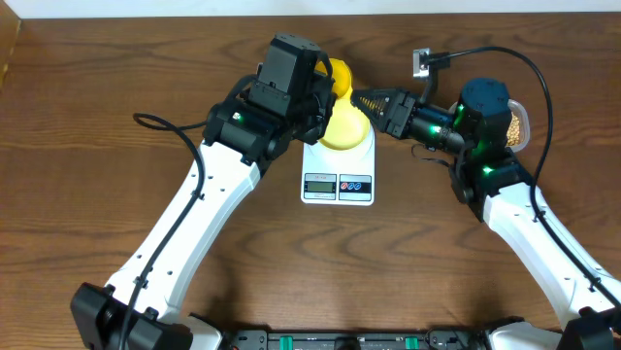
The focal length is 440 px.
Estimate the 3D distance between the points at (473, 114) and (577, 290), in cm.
22.6
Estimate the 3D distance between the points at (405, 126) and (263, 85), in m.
0.223
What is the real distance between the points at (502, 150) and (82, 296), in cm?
52.0
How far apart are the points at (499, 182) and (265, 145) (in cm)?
30.0
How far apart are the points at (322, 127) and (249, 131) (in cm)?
19.6
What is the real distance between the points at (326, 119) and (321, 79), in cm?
6.2
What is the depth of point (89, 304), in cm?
39.9
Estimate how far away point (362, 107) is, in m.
0.668
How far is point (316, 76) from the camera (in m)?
0.608
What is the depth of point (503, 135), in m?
0.560
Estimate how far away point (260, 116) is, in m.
0.478
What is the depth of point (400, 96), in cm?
62.8
